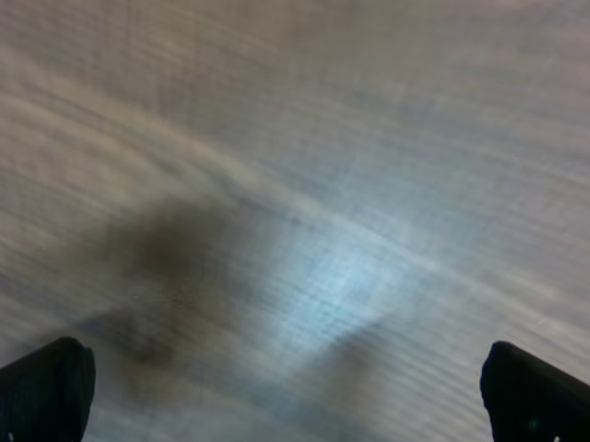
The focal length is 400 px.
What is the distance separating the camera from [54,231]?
0.135m

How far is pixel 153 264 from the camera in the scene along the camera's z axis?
138 mm

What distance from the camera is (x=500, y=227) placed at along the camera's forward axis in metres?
0.158

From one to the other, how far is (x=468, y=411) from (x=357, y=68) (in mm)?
137

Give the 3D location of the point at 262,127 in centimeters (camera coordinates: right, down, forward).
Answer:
(-1.3, -3.6, 15.2)

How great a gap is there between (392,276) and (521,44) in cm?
11.8

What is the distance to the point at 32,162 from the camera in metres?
0.138

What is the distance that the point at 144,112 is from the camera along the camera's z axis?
0.147 m

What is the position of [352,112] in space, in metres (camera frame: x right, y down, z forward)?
(0.022, -0.043, 0.158)

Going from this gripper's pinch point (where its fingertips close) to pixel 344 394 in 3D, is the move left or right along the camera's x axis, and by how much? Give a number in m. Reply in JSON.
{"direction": "right", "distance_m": 0.022}

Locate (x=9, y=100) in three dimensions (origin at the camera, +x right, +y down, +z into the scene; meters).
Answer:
(-0.105, -0.044, 0.141)

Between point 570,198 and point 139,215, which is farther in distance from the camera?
point 570,198

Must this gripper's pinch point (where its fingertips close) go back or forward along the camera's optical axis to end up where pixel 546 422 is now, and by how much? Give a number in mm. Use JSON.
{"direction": "back", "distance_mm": 23}

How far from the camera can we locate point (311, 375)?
139 millimetres

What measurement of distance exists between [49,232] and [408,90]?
0.146 meters

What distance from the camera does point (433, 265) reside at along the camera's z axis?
152 mm

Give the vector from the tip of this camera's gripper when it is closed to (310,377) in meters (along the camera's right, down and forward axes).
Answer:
(0.010, 0.020, 0.044)

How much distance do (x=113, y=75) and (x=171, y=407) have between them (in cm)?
12.2

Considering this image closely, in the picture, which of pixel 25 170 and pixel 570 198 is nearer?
pixel 25 170

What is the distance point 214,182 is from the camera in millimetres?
146

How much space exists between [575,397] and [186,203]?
12.0 cm

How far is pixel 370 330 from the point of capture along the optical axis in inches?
5.68

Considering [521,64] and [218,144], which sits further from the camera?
[521,64]

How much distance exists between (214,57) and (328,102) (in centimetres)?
4.8

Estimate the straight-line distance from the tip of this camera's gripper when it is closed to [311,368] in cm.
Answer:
4.9
